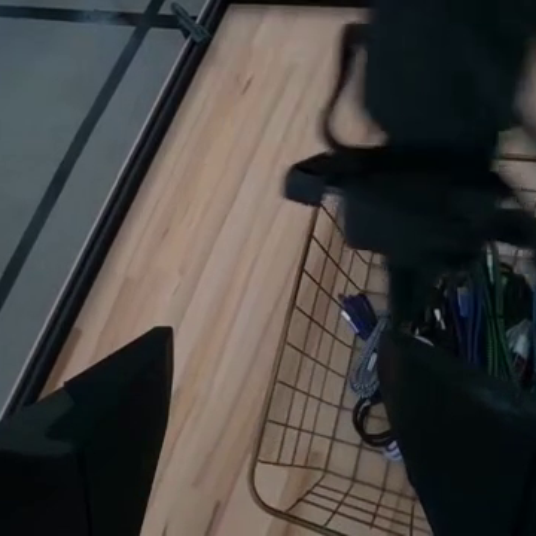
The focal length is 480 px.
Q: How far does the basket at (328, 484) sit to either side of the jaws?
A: 6.6 centimeters right
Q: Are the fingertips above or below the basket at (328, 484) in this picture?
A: above
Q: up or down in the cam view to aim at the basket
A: down
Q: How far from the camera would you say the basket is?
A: about 42.3 centimeters
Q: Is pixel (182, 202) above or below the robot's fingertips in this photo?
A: above
